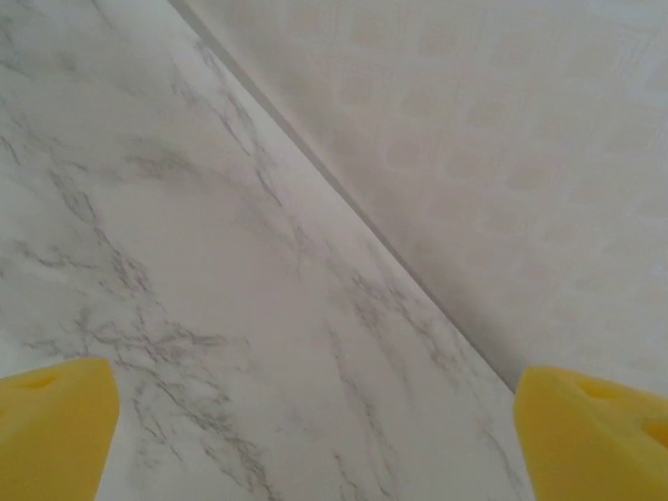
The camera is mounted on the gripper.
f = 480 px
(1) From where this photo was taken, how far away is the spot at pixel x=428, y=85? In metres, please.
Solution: 0.341 m
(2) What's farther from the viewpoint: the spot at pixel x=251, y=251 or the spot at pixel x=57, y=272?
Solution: The spot at pixel x=251, y=251
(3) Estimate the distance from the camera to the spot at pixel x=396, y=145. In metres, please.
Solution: 0.383 m
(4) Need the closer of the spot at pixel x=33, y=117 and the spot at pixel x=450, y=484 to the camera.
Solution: The spot at pixel x=33, y=117
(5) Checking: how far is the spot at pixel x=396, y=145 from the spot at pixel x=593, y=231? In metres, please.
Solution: 0.172 m
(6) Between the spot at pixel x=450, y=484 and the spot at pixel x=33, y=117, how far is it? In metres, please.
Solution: 0.378 m
